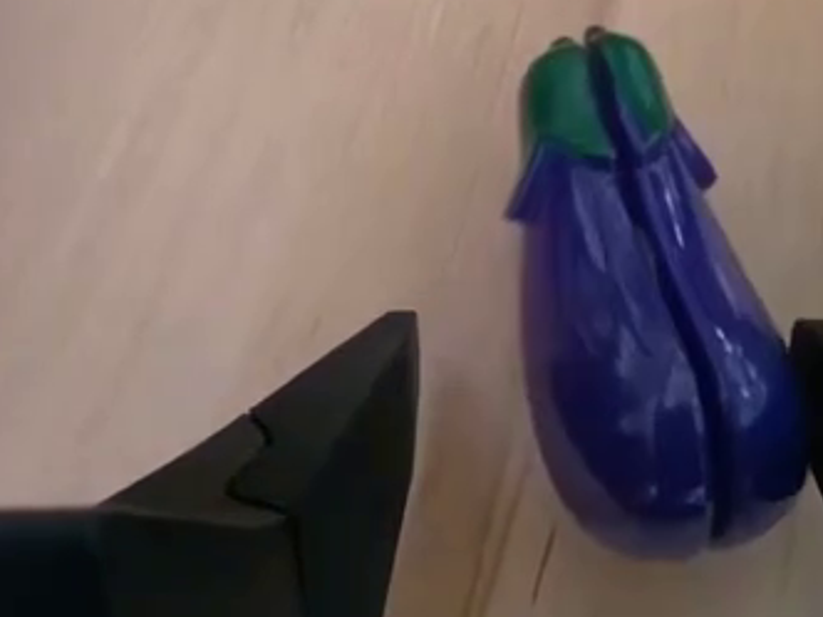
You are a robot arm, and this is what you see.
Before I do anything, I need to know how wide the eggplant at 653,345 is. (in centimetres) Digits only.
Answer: 3.0
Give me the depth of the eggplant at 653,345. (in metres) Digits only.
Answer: 0.095
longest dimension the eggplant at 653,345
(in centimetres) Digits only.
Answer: 7.2
